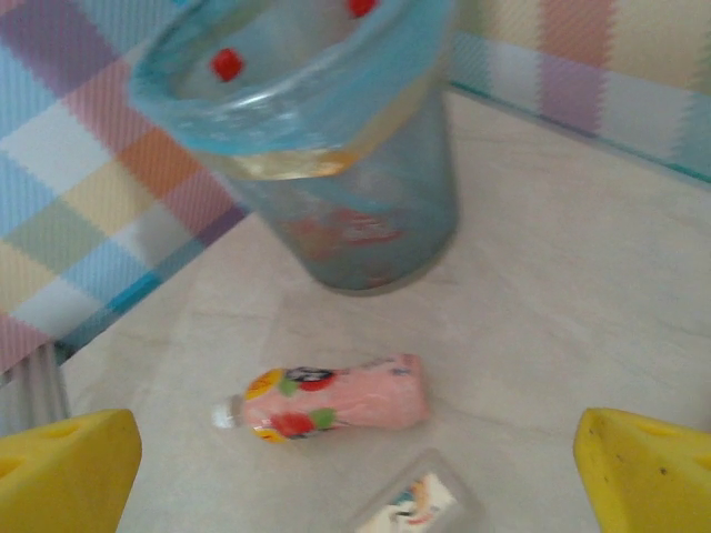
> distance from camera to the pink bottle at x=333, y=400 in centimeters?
Estimated at 38.2 cm.
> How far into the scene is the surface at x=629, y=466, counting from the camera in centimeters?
The depth is 7.7 cm.
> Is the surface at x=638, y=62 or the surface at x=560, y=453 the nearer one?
The surface at x=560, y=453 is nearer.
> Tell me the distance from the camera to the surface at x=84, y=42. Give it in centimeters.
Around 48.9 cm.
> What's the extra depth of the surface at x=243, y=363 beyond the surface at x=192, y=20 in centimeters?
Close to 11.4 cm.
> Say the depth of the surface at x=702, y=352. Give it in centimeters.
Roughly 35.5 cm from the viewpoint.
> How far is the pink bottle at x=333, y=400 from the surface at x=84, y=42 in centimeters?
Best guess: 48.1 cm.
